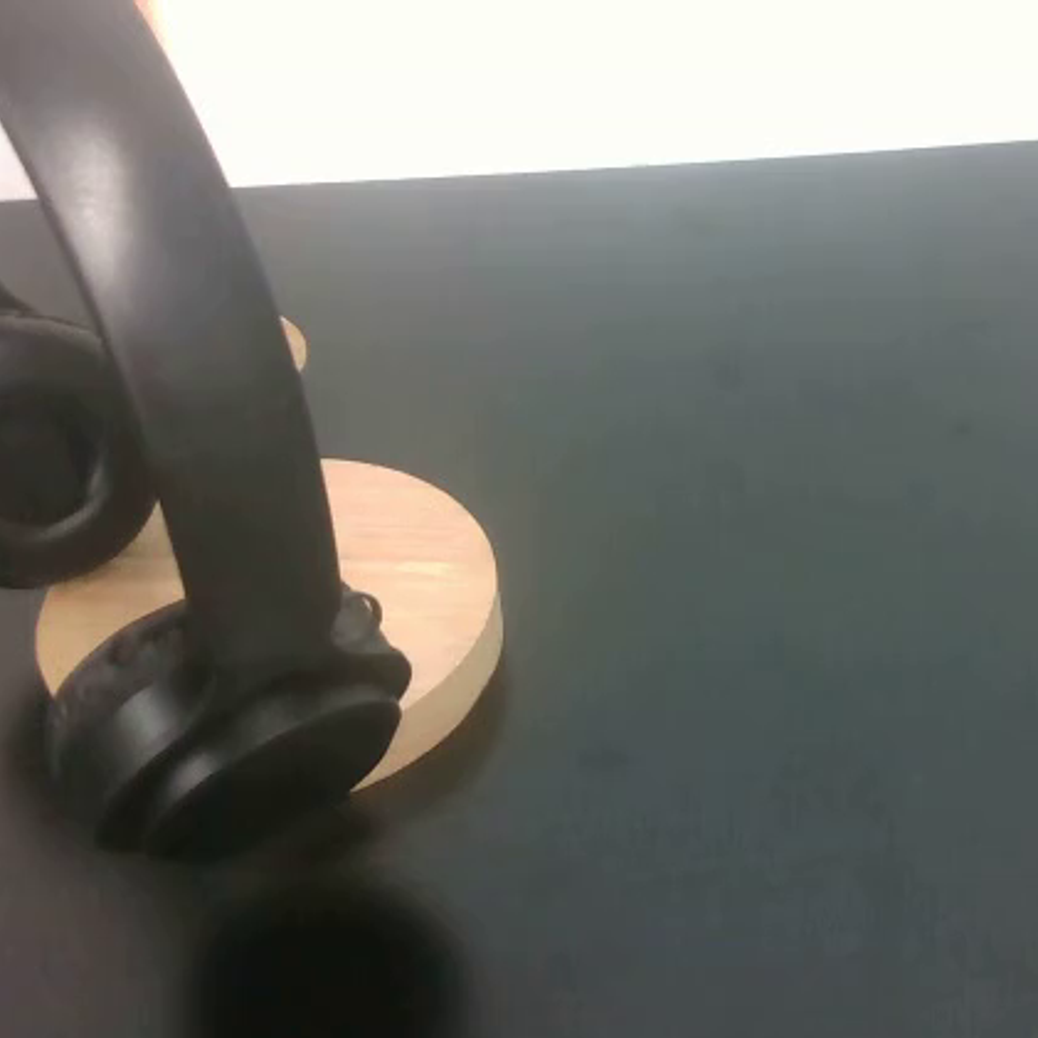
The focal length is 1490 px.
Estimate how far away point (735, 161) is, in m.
0.645
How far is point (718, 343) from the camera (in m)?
0.531
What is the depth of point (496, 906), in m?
0.343
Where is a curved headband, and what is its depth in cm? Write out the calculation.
Location: (85, 92)
Edge pixels: (104, 342), (265, 278)
Span in pixels = sqrt((265 - 104)^2 + (342 - 278)^2) = 173 px
True span: about 2.9 cm
Depth = focal length * true span / span in pixels = 1490 * 2.9 / 173 = 25.0 cm
